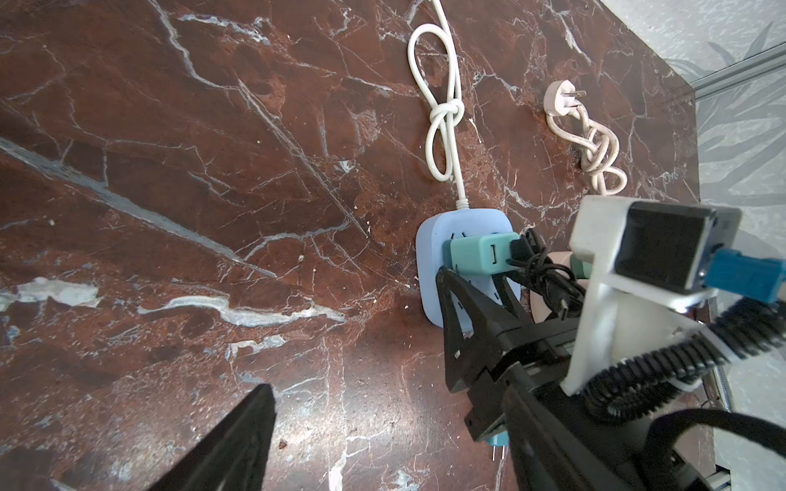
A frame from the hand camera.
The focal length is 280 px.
further back: the power strip at (468, 222) or the teal plug cube at (481, 253) = power strip
length (the teal plug cube at (481, 253)) (cm) = 4.3
the teal plug cube at (481, 253) width (real) (cm) = 2.5
